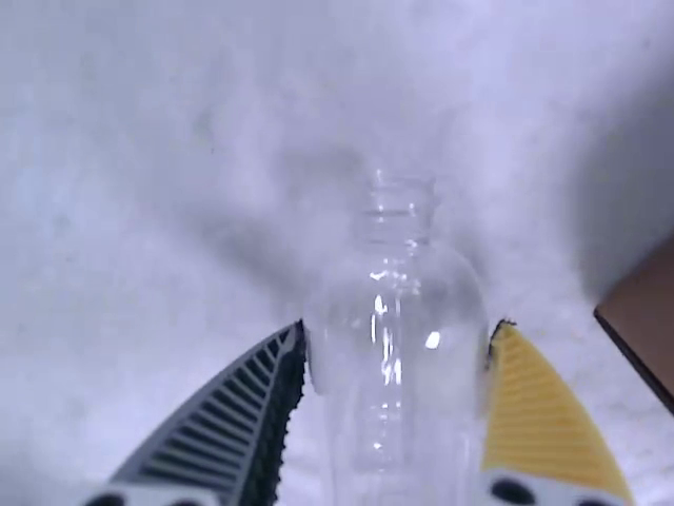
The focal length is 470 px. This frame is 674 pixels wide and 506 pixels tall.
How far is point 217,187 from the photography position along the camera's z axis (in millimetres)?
118

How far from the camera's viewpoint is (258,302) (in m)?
0.13

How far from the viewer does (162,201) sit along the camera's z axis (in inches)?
4.72

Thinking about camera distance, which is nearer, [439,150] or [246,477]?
[246,477]

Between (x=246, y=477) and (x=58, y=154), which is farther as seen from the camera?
(x=58, y=154)

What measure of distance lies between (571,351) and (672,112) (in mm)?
68

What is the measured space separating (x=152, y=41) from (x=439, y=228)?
7.9 centimetres

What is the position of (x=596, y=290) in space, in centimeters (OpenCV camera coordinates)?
(7.0, 0.9, 13.0)

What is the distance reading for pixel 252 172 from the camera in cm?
11.6

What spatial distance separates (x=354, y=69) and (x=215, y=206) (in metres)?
0.05

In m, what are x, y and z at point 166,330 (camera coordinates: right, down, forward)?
(-0.049, 0.021, 0.138)

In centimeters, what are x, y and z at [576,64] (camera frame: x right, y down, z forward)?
(5.2, -4.2, 10.4)

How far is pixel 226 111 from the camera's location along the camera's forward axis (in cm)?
11.0

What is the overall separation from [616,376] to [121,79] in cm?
15.7

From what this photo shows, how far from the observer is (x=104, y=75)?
0.11m

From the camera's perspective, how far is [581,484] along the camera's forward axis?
78 mm

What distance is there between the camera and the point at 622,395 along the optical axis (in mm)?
147

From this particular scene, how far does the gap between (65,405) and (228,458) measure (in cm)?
9.4

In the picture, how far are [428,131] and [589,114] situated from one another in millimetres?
37

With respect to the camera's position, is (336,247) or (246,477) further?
(336,247)

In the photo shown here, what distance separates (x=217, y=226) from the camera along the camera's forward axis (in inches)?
4.83
